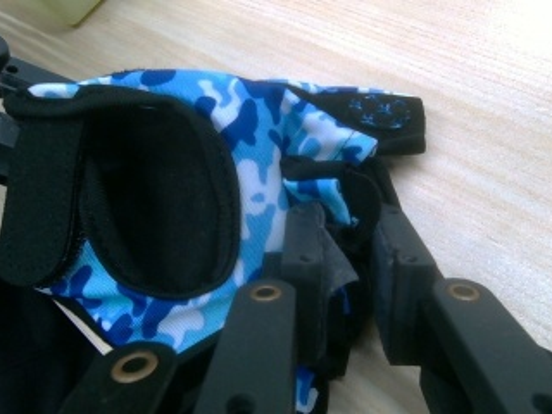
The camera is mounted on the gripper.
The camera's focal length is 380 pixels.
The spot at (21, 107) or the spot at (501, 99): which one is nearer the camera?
spot at (21, 107)
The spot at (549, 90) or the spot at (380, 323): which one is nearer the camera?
spot at (380, 323)
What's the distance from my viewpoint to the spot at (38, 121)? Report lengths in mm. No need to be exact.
101
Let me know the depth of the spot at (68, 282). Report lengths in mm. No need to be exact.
104
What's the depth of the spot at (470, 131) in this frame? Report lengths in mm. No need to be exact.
120
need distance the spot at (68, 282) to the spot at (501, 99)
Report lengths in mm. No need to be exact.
144
